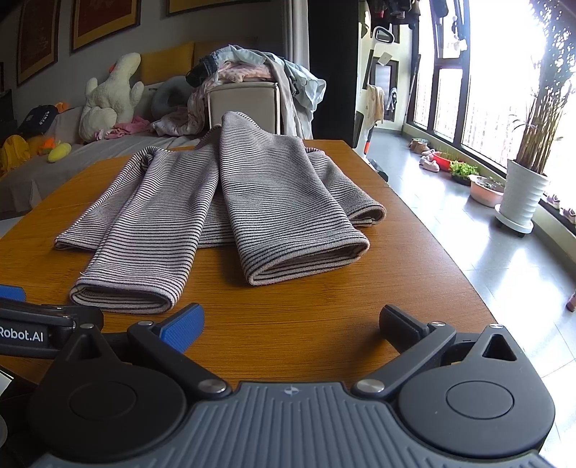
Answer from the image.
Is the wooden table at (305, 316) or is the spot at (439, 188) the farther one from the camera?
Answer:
spot at (439, 188)
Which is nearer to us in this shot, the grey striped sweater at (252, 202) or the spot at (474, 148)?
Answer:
grey striped sweater at (252, 202)
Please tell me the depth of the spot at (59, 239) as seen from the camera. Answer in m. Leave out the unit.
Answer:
0.203
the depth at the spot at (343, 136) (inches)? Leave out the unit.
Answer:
54.3
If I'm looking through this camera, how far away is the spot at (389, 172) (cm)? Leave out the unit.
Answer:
206.7
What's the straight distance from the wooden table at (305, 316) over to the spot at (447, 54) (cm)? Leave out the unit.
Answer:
354.7
